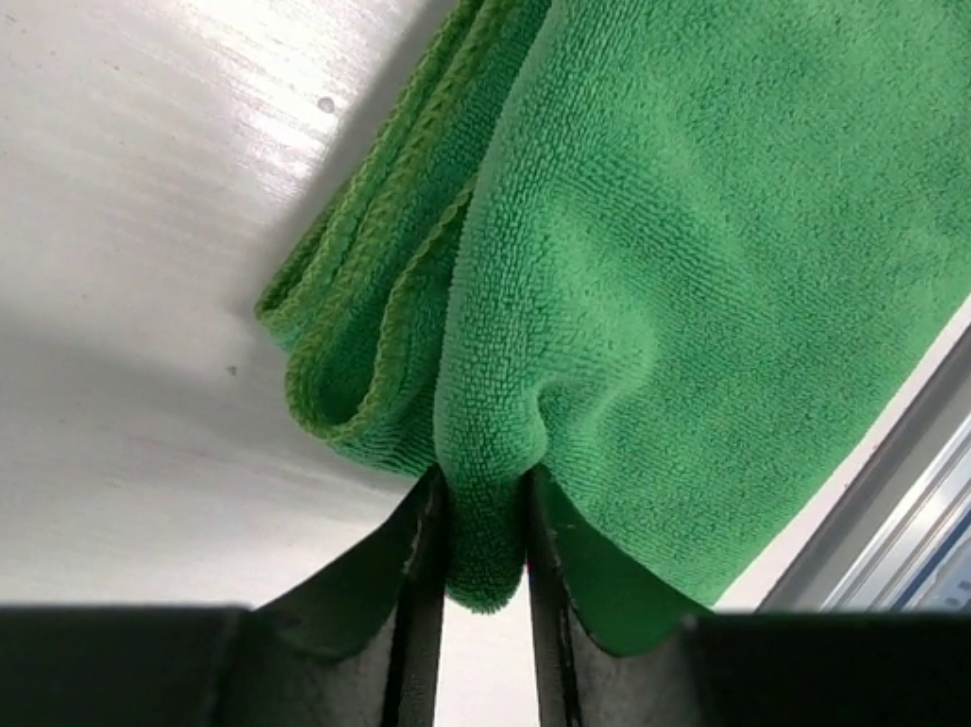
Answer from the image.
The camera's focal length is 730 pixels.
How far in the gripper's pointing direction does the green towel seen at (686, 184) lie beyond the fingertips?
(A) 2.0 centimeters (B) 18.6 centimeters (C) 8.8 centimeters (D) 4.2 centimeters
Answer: (D) 4.2 centimeters
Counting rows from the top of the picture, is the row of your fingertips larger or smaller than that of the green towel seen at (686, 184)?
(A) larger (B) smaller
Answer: (A) larger
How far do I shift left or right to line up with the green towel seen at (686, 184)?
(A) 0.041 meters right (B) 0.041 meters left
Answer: (A) 0.041 meters right
